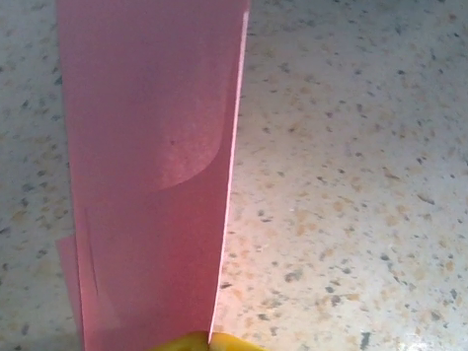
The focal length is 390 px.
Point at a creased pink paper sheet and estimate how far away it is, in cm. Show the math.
Location: (153, 47)
Edge pixels: (71, 175), (230, 175)
Apparent size = 230 - 71 = 159 px
True size ~ 5.2 cm
Depth = focal length * true size / apparent size = 390 * 5.2 / 159 = 12.8 cm
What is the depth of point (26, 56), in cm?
13.4
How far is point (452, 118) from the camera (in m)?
0.145
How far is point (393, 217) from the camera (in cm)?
13.0
